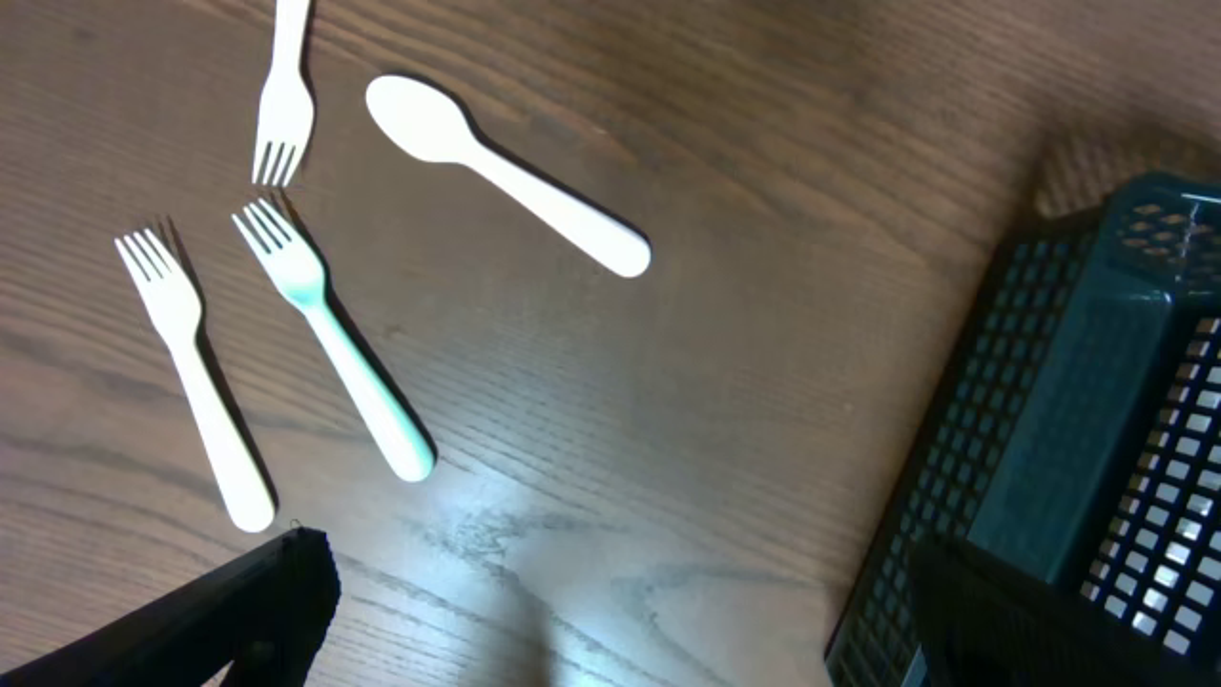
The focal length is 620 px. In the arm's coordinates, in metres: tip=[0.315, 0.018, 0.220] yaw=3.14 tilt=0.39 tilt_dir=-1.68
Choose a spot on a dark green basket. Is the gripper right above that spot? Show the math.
Dark green basket: at (1061, 470)
Spot straight below the gripper: (592, 379)
Offset right in the image ≈ 0.251 m
Offset up in the image ≈ -0.046 m
Image right, in the arm's axes = (cos(yaw), sin(yaw)) = (cos(3.14), sin(3.14)) = (-1.000, 0.002)
Image up, in the arm's axes = (-sin(yaw), cos(yaw)) = (-0.002, -1.000)
Move = offset right * image right + offset up * image up = 0.251 * (-1.000, 0.002) + (-0.046) * (-0.002, -1.000) = (-0.251, 0.047) m
Goal = tip + move = (0.315, 0.018) + (-0.251, 0.047) = (0.064, 0.065) m
Length of the move = sqrt((-0.251)^2 + 0.047^2) = 0.255 m
Lined up (within 0.02 m)? 0.255 >= 0.02, so no
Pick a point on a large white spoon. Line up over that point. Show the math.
Large white spoon: at (416, 113)
Spot straight below the gripper: (592, 379)
Offset right in the image ≈ -0.089 m
Offset up in the image ≈ 0.134 m
Image right, in the arm's axes = (cos(yaw), sin(yaw)) = (cos(3.14), sin(3.14)) = (-1.000, 0.002)
Image up, in the arm's axes = (-sin(yaw), cos(yaw)) = (-0.002, -1.000)
Move = offset right * image right + offset up * image up = -0.089 * (-1.000, 0.002) + 0.134 * (-0.002, -1.000) = (0.089, -0.134) m
Goal = tip + move = (0.315, 0.018) + (0.089, -0.134) = (0.404, -0.116) m
Length of the move = sqrt(0.089^2 + (-0.134)^2) = 0.161 m
Already lined up (within 0.02 m)? 0.161 >= 0.02, so no
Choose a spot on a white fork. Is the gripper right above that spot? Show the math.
White fork: at (163, 285)
Spot straight below the gripper: (592, 379)
Offset right in the image ≈ -0.220 m
Offset up in the image ≈ 0.048 m
Image right, in the arm's axes = (cos(yaw), sin(yaw)) = (cos(3.14), sin(3.14)) = (-1.000, 0.002)
Image up, in the arm's axes = (-sin(yaw), cos(yaw)) = (-0.002, -1.000)
Move = offset right * image right + offset up * image up = -0.220 * (-1.000, 0.002) + 0.048 * (-0.002, -1.000) = (0.220, -0.048) m
Goal = tip + move = (0.315, 0.018) + (0.220, -0.048) = (0.535, -0.030) m
Length of the move = sqrt(0.220^2 + (-0.048)^2) = 0.225 m
Lined up (within 0.02 m)? 0.225 >= 0.02, so no
